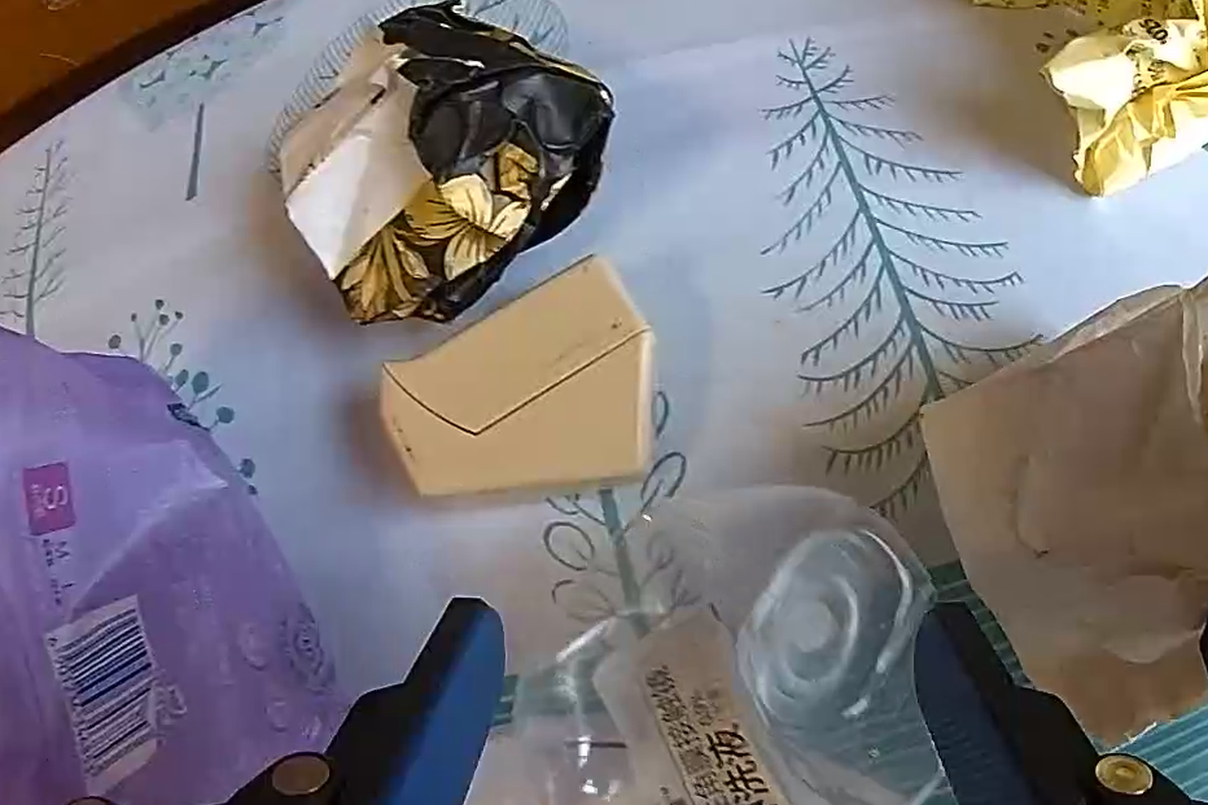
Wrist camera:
Q: Find the crumpled yellow paper and give the pixel.
A: 1138,39
Q: Locate a purple plastic pack with one point.
A: 75,558
Q: Where in the image do you see the beige box, and how far from the camera (in cm)?
A: 529,389, 16 centimeters
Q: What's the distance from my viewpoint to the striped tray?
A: striped tray not visible
